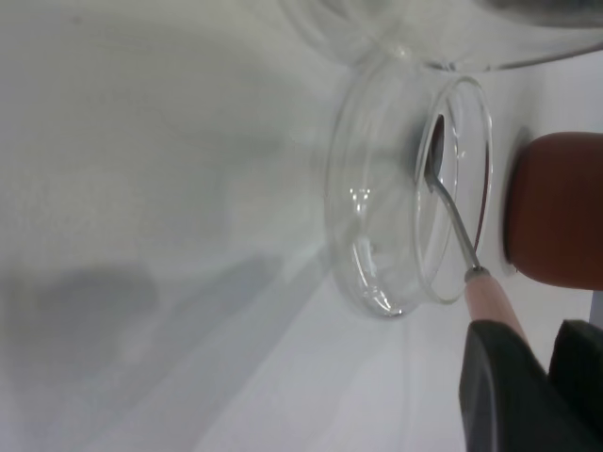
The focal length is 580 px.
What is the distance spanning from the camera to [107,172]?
10.8cm

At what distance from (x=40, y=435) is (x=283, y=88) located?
0.096 m

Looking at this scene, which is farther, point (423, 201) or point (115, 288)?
point (423, 201)

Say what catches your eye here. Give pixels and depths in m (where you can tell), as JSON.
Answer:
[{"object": "handle", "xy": [489, 301]}, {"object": "lid", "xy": [377, 273], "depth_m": 0.207}]

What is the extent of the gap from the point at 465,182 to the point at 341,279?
0.384ft

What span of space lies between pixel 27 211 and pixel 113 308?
1.03 inches

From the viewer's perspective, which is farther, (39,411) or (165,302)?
(165,302)

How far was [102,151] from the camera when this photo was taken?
10.6 centimetres

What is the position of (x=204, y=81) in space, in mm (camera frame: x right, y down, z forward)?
(-22, -33, 126)

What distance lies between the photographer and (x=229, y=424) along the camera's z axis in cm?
14.7

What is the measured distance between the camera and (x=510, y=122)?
1.086 feet

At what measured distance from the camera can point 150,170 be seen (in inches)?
4.57

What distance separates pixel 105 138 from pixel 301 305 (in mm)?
82

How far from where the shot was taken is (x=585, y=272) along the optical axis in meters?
0.322

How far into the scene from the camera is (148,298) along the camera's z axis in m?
0.119

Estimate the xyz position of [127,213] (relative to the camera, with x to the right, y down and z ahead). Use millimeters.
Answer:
(-35, -4, 113)

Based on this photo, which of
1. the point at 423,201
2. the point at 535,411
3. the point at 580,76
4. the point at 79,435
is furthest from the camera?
the point at 580,76

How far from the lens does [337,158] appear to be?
6.95 inches
